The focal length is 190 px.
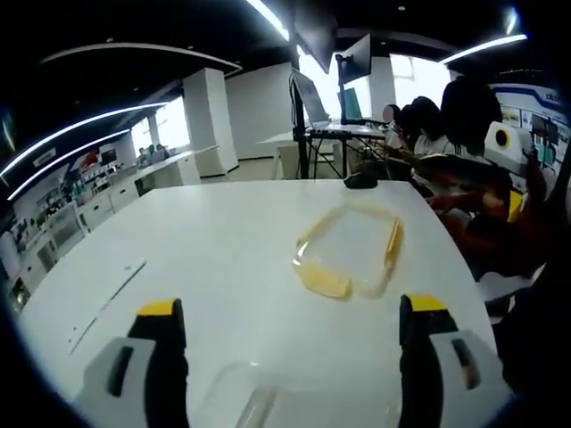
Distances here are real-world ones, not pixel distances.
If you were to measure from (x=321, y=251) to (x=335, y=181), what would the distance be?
0.323 m

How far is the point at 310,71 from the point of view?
3563 millimetres

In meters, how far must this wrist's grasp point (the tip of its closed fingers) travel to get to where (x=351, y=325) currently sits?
0.107

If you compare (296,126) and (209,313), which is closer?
(209,313)

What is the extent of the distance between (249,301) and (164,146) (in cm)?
582.7

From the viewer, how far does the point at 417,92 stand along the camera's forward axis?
121.65 inches

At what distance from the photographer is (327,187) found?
0.517 m

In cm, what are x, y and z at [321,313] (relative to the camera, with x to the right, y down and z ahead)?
(3.7, 11.2, 18.9)

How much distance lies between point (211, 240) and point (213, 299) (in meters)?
0.153

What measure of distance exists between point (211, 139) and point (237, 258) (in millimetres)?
4122

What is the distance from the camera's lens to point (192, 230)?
393 mm

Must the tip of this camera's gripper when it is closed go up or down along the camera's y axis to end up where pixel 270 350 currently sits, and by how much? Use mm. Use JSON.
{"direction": "down", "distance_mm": 88}

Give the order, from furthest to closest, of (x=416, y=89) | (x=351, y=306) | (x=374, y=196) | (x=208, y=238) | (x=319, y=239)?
(x=416, y=89), (x=374, y=196), (x=208, y=238), (x=319, y=239), (x=351, y=306)

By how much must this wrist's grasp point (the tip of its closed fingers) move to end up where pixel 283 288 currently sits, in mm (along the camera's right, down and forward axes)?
(-5, 46, 105)

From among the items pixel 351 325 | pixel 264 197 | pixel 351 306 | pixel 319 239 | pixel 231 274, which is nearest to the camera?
pixel 351 325

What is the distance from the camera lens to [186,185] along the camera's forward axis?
253.8cm

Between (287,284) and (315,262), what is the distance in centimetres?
5.5

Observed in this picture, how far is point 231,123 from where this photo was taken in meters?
4.659

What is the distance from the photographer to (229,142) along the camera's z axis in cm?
412.3

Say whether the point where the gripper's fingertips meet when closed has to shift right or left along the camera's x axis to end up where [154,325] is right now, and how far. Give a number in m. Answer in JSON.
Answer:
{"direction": "left", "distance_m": 0.062}

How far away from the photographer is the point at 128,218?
0.537 metres

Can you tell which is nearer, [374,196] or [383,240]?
[383,240]

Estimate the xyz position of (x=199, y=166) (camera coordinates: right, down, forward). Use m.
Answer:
(-2.067, -1.096, 3.917)

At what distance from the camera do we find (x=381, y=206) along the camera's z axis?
38.3 centimetres

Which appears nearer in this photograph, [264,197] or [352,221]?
[352,221]

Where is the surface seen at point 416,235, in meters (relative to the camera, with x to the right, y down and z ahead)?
(0.224, 0.039, 0.275)

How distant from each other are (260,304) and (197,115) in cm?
450.4
